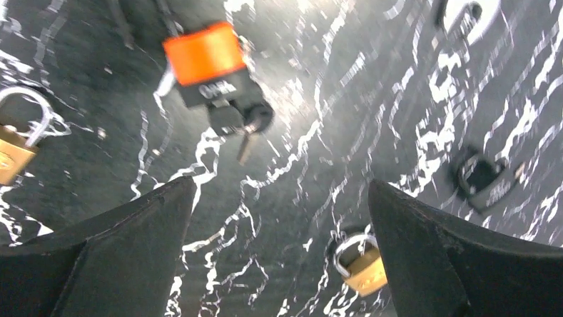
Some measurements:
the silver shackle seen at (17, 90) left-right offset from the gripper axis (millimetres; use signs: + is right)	-155
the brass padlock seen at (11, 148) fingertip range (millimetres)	168
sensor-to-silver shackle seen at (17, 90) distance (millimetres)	179
